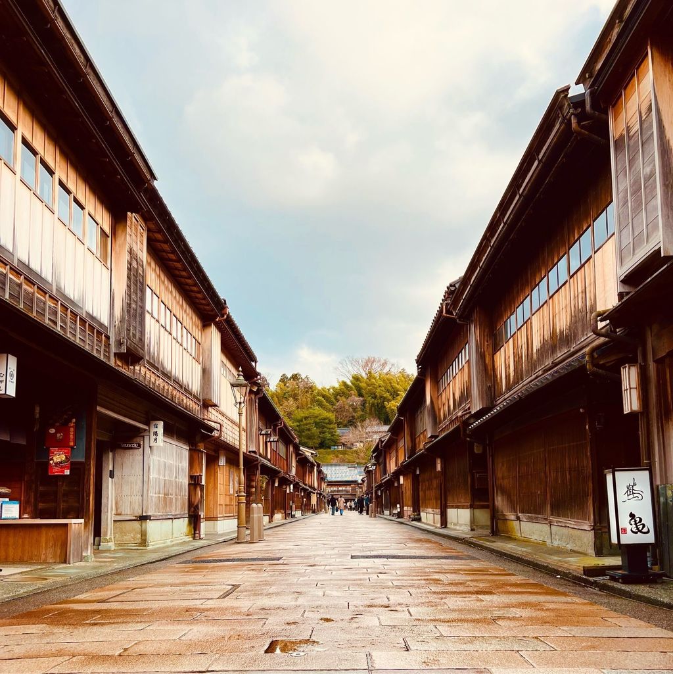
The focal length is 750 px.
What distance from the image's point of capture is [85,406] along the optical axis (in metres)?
16.6

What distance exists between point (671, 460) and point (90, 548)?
11984 mm

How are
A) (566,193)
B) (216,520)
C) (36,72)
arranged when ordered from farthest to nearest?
(216,520) → (566,193) → (36,72)

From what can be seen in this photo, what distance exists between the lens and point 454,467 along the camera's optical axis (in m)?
32.6

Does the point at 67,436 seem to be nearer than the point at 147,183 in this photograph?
Yes

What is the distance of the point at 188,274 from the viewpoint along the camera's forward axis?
26.0 m

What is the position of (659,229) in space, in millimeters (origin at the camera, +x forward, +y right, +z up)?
(10406, 4465, 1490)

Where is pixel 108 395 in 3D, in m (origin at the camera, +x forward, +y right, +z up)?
(18.28, -5.53, -1.42)

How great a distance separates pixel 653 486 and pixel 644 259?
337 cm

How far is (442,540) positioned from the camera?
84.4 ft

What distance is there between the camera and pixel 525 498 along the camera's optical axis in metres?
21.0

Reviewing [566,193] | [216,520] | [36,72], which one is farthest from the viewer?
[216,520]

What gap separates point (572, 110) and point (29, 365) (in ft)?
36.5

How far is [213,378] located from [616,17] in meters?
22.8

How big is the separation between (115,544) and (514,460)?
1171 centimetres

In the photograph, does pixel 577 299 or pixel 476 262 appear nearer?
pixel 577 299

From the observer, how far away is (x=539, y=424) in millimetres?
18891

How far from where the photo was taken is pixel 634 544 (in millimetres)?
10375

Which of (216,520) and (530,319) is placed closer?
(530,319)

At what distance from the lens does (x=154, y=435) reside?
2170cm

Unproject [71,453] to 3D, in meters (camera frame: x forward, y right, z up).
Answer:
(16.45, -5.80, -2.54)

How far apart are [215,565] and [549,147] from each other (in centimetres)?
1095

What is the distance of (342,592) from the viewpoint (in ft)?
34.9
